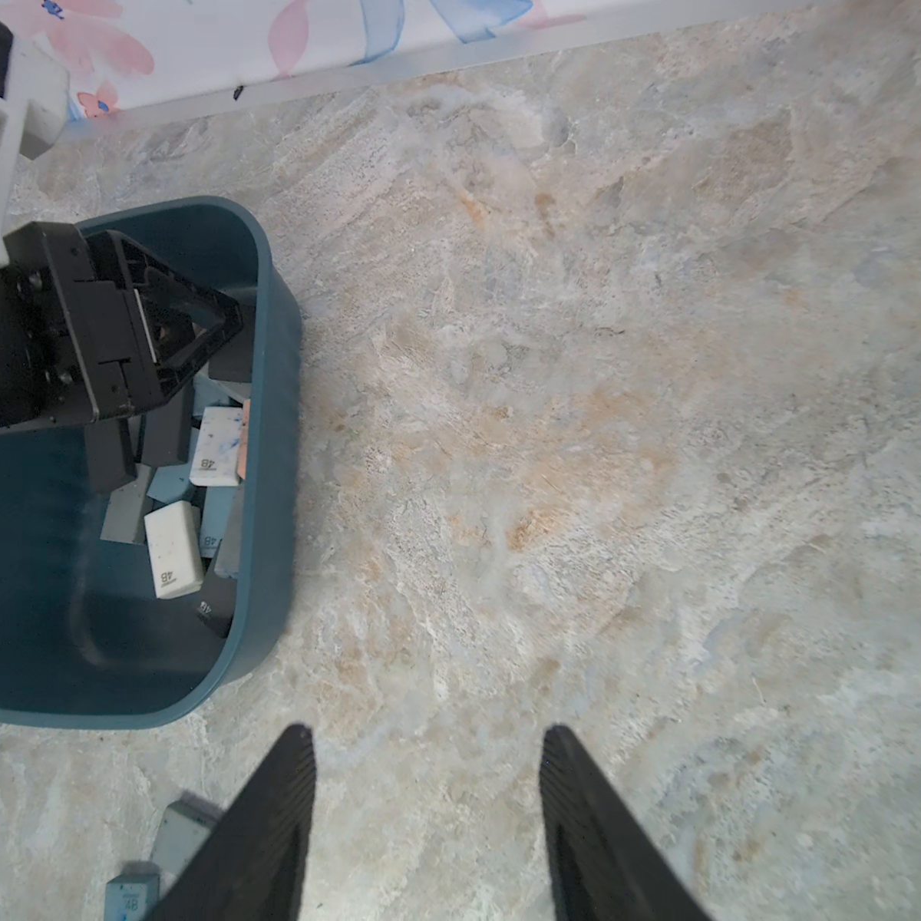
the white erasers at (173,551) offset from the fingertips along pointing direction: 165 mm
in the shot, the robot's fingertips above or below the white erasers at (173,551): Below
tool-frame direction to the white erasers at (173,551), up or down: Down
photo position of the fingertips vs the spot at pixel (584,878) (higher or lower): Higher
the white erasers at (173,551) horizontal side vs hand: Left
